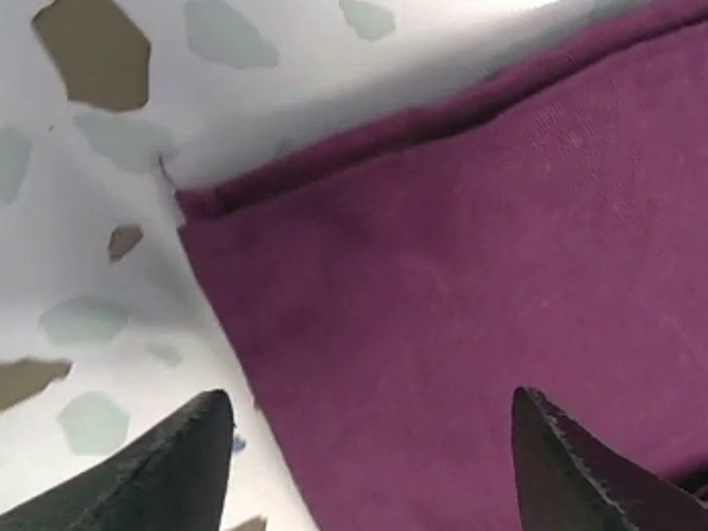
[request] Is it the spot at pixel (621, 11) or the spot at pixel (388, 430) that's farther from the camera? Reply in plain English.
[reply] Probably the spot at pixel (388, 430).
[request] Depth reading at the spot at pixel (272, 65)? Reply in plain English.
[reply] Around 5.3 inches.
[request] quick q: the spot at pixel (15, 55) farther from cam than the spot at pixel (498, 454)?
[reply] No
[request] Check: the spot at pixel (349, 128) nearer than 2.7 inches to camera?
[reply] No
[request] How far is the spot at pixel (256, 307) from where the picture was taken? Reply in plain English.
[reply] Somewhere near 6.3 inches.
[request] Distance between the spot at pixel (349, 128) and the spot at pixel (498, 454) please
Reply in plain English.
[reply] Around 4.2 inches, point to point.
